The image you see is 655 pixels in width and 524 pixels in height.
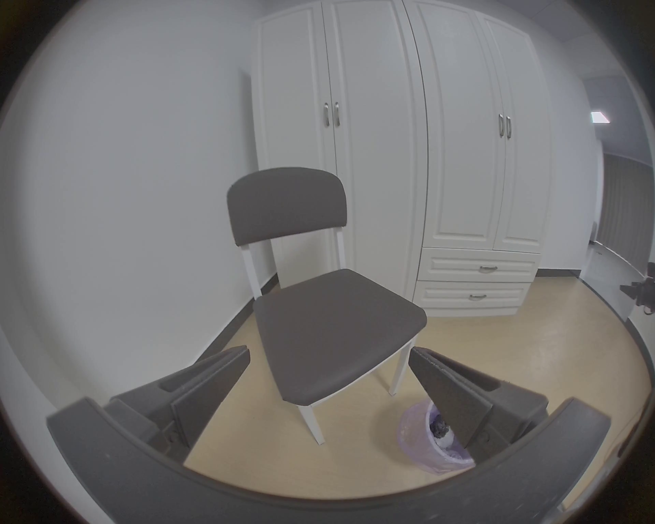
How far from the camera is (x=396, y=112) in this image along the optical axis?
1.852 feet

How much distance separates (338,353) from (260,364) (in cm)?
63.7

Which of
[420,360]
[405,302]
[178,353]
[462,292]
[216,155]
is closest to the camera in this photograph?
[420,360]

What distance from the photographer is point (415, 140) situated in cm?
59.9

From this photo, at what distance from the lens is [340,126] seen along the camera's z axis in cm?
64.0

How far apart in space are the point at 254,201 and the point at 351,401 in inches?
30.98

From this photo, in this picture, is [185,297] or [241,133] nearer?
[185,297]

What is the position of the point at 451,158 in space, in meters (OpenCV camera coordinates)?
(0.534, -0.446, 0.591)

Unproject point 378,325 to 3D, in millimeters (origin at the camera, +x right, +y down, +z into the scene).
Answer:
(117, 146, 387)

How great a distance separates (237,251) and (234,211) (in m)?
0.622

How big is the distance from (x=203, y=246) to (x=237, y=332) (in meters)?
0.546

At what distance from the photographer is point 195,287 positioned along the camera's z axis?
70.6cm

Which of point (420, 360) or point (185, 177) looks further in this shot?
point (185, 177)

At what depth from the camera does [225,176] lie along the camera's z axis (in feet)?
2.716

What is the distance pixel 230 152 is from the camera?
0.833m

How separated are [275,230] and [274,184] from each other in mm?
135

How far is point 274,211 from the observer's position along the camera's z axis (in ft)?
1.601

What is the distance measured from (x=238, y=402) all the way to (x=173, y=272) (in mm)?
610

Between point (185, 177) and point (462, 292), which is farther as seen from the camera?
point (462, 292)

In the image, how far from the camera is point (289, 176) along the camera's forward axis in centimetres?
48.8

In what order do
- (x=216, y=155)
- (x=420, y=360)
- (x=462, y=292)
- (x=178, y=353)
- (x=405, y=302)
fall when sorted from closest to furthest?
(x=420, y=360) → (x=405, y=302) → (x=178, y=353) → (x=216, y=155) → (x=462, y=292)

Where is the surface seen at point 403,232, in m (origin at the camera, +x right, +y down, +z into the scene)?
(0.357, -0.143, 0.785)

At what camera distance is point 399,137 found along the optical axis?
611 millimetres
